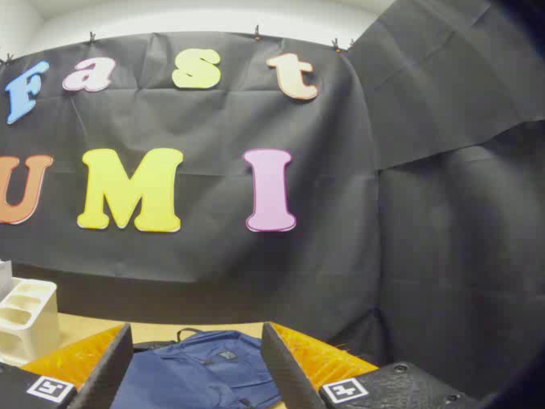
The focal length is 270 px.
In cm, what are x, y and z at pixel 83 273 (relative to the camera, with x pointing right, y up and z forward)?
(-57.8, -24.0, 65.1)

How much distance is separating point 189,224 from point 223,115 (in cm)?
46.2

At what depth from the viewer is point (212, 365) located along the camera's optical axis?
44.9 cm

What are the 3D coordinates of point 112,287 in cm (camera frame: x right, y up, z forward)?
(-48.3, -29.1, 67.4)

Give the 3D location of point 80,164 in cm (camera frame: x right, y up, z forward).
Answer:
(-63.1, 17.9, 72.4)

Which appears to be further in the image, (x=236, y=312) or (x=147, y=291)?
(x=236, y=312)

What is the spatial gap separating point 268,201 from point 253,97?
17.98 inches

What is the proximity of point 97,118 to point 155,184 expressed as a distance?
1.245ft

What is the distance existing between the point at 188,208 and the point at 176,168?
15.8cm

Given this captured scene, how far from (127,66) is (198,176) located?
2.093 ft

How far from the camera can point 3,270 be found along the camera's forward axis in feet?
1.140

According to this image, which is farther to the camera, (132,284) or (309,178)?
(309,178)

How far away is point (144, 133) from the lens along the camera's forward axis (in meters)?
0.813

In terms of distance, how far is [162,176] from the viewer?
31.34 inches

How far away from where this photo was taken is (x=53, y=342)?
0.379 metres

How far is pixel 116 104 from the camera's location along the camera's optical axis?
797mm

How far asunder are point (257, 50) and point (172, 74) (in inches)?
16.15

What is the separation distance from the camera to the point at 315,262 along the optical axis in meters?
0.873

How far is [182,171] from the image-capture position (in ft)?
2.689

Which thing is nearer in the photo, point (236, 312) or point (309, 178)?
point (236, 312)

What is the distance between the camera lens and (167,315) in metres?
0.724
